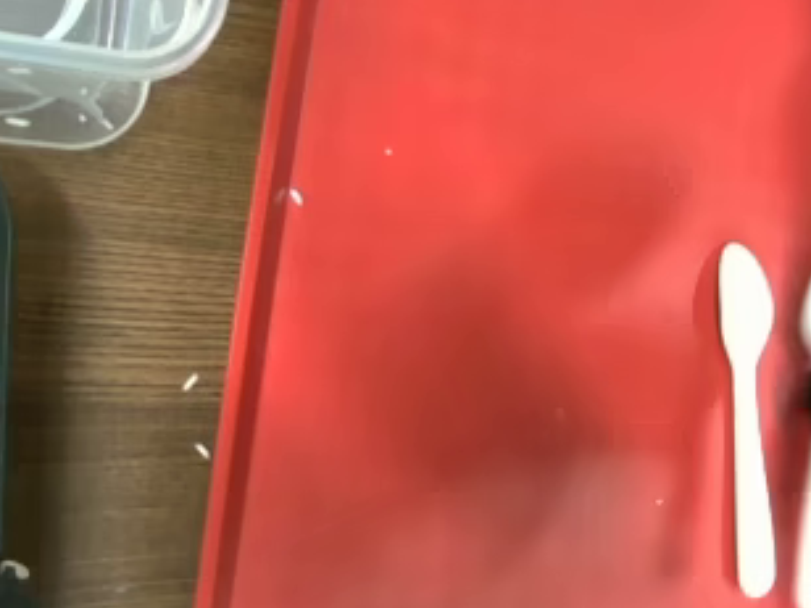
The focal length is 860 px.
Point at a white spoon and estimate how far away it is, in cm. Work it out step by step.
Pixel: (746, 293)
Edges: (745, 248), (749, 596)
Apparent size = sqrt((749 - 745)^2 + (596 - 248)^2) = 348 px
Physical size ≈ 15.6 cm
Depth = focal length * physical size / apparent size = 860 * 15.6 / 348 = 38.6 cm
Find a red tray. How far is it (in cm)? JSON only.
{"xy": [588, 82], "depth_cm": 33.8}
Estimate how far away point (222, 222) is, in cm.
27.8
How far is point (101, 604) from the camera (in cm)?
26.4
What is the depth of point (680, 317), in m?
0.363
